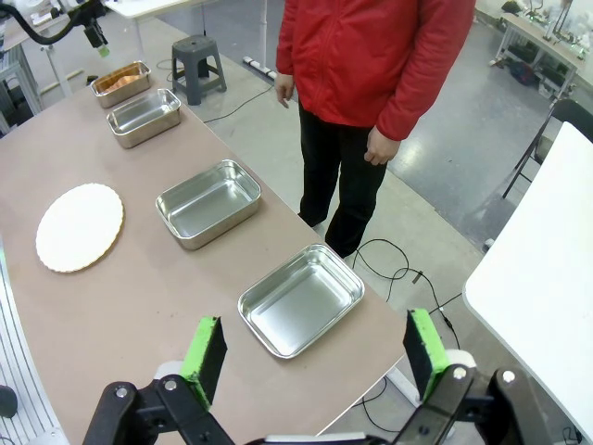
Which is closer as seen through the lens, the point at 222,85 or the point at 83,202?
the point at 83,202

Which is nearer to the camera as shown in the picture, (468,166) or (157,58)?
(468,166)

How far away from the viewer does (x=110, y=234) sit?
0.60m

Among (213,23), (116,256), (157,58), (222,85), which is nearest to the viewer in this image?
(116,256)

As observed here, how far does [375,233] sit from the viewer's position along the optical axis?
175.4cm

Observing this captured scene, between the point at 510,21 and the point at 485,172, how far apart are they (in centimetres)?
216.2

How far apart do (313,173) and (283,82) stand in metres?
0.41

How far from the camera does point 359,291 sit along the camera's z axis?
53.7 centimetres

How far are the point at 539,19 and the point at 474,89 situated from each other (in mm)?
1964

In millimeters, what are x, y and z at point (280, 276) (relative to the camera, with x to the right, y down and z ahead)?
(-28, 79, 553)

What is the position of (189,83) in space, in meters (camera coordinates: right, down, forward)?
(-0.768, -1.037, 2.155)

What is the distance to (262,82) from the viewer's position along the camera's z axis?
8.206 feet

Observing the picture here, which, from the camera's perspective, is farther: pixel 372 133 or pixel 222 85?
pixel 222 85

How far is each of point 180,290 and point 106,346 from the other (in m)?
0.17

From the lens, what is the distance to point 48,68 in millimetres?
2734

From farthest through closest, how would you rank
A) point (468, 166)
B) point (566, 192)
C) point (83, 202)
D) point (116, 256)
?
1. point (468, 166)
2. point (566, 192)
3. point (83, 202)
4. point (116, 256)

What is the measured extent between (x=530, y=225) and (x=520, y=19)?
393.1 centimetres

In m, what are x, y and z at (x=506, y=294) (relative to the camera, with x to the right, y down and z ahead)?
(0.439, 0.136, 0.600)

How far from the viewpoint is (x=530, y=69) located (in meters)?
3.11

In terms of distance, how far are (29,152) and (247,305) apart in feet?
2.67

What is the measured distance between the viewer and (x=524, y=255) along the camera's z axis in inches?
25.90

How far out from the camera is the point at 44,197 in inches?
25.72

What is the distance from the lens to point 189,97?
2.26m
